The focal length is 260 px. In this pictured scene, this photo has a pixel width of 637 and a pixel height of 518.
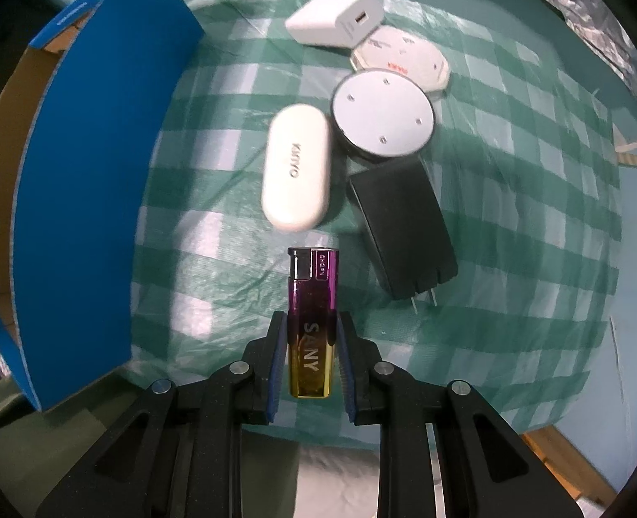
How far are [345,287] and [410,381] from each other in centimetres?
8.9

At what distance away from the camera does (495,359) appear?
0.500ft

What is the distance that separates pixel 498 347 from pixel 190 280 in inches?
9.11

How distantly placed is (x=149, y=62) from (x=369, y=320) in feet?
0.778

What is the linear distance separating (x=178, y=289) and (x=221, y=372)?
113mm

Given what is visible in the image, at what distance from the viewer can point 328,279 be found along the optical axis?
0.110 metres

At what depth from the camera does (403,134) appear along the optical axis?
0.121 m

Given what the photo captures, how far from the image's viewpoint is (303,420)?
0.539 feet

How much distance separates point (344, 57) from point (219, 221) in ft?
0.489

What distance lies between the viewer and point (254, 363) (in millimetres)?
82

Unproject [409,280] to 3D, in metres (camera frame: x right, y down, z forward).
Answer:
(0.043, 0.010, 0.115)

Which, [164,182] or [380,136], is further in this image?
[164,182]

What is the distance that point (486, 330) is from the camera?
152 mm

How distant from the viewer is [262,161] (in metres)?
0.154

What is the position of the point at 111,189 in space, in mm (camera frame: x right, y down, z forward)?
(-137, -45, 125)

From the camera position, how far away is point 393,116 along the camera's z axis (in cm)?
12.0

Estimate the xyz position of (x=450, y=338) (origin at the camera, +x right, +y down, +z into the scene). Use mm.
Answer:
(91, 55, 154)

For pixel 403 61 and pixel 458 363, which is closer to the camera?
pixel 403 61

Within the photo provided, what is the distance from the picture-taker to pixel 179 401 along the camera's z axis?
2.47 inches

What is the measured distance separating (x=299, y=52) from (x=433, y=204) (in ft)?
0.487
